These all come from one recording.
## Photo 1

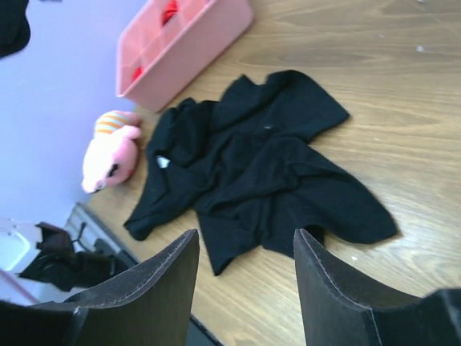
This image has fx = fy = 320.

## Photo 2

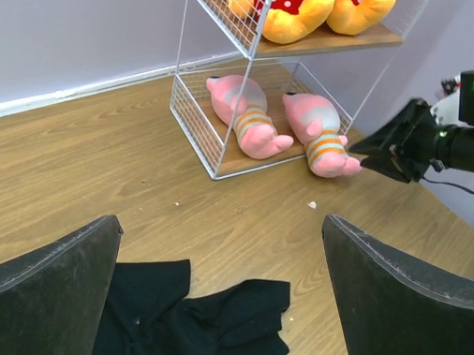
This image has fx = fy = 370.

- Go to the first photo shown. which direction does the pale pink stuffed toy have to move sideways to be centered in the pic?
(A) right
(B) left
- (A)
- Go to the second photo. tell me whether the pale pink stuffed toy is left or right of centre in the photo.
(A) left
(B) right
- (B)
